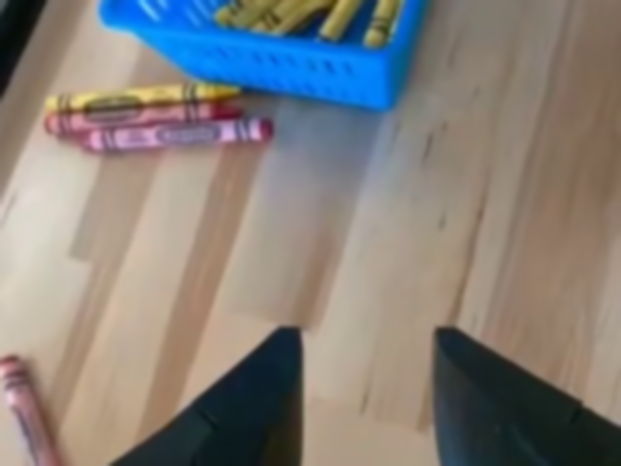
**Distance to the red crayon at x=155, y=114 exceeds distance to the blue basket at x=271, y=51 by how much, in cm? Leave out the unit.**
6.0

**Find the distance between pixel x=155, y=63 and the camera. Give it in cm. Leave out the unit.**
29.1

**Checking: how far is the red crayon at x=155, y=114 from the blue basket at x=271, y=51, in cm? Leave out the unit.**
8.0

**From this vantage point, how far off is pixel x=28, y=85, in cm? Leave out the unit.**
30.5

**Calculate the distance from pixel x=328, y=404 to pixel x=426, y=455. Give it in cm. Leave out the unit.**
3.7

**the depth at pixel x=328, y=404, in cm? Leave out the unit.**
21.9

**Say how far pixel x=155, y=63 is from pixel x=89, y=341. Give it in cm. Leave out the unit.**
12.8

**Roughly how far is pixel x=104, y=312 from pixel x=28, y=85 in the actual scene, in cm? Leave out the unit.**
12.6

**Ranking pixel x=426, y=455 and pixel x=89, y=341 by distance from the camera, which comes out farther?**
pixel x=89, y=341

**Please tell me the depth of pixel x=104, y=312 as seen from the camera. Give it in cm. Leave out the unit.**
25.3

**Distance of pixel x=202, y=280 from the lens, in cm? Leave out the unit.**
24.7

